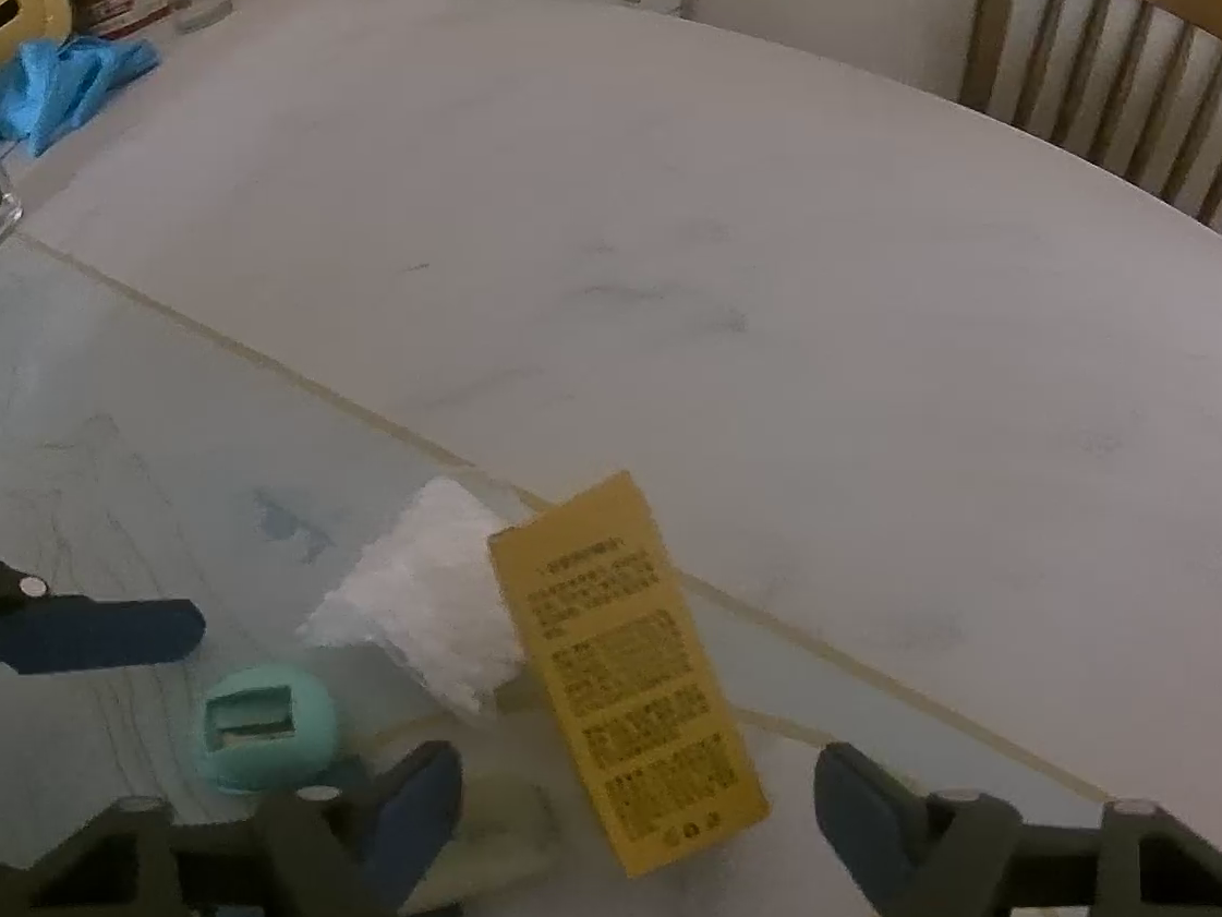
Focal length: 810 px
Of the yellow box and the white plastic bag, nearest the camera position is the yellow box.
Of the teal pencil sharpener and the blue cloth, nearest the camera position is the teal pencil sharpener.
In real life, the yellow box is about 7.0 centimetres long.
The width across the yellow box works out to 3.1 centimetres.
